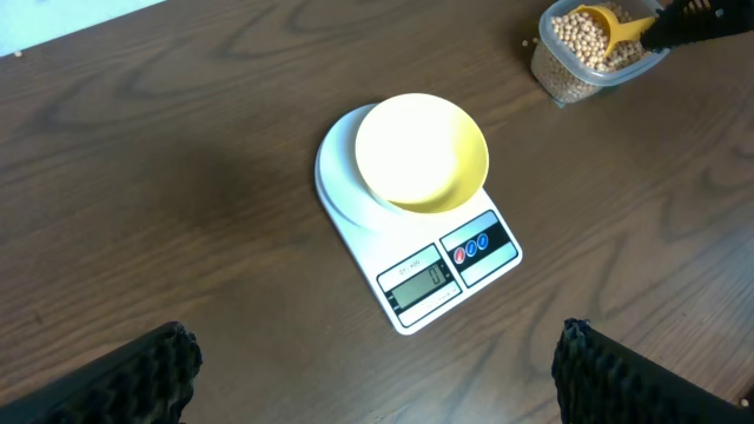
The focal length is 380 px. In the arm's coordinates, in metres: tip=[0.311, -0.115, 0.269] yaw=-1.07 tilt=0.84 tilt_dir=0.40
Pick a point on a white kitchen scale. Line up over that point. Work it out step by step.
White kitchen scale: pixel (436, 277)
Where the gripper would land: (343, 360)
Offset right in the picture ~ 0.084 m
Offset up in the picture ~ 0.075 m
Picture right, in the arm's axes = (cos(yaw), sin(yaw)) = (cos(-1.07), sin(-1.07)) = (0.480, -0.877)
Picture up, in the arm's axes = (-sin(yaw), cos(yaw)) = (0.877, 0.480)
Move = offset right * picture right + offset up * picture up = 0.084 * (0.480, -0.877) + 0.075 * (0.877, 0.480) = (0.106, -0.038) m
Goal = tip + move = (0.311, -0.115) + (0.106, -0.038) = (0.417, -0.153) m
Distance to move = sqrt(0.106**2 + (-0.038)**2) = 0.113 m
Already lined up (within 0.02 m)? 0.113 >= 0.02, so no
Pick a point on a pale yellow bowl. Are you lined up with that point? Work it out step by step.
Pale yellow bowl: pixel (421, 153)
Where the gripper would land: (343, 360)
Offset right in the picture ~ 0.067 m
Offset up in the picture ~ 0.194 m
Picture right, in the arm's axes = (cos(yaw), sin(yaw)) = (cos(-1.07), sin(-1.07)) = (0.480, -0.877)
Picture up, in the arm's axes = (-sin(yaw), cos(yaw)) = (0.877, 0.480)
Move = offset right * picture right + offset up * picture up = 0.067 * (0.480, -0.877) + 0.194 * (0.877, 0.480) = (0.202, 0.034) m
Goal = tip + move = (0.311, -0.115) + (0.202, 0.034) = (0.513, -0.081) m
Distance to move = sqrt(0.202**2 + 0.034**2) = 0.205 m
Lined up (within 0.02 m)? 0.205 >= 0.02, so no
